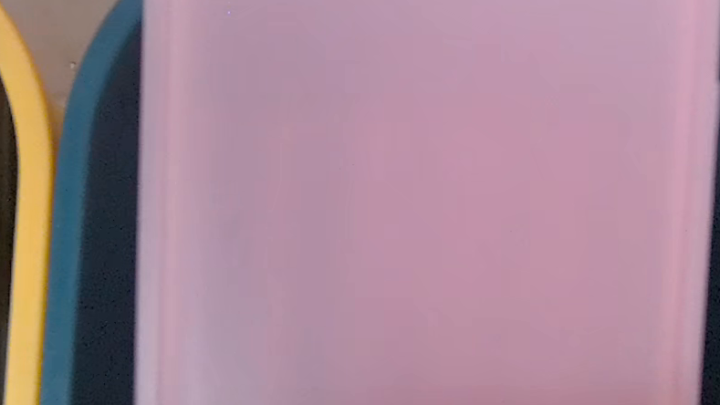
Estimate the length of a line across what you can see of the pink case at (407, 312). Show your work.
Real span ≈ 8.6 cm
Edges: (137, 301), (702, 326)
Span in the image = √((702 − 137)² + (326 − 301)²) = 566 px
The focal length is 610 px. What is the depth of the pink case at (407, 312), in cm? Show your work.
Depth = focal length × real span / span in the image = 610 × 8.6 / 566 = 9.3 cm
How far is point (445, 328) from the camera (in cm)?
8.7
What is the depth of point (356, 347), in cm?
8.7
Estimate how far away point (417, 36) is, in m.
0.08
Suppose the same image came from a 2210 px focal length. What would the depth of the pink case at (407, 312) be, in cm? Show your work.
Depth = focal length × real span / span in the image = 2210 × 8.6 / 566 = 33.6 cm
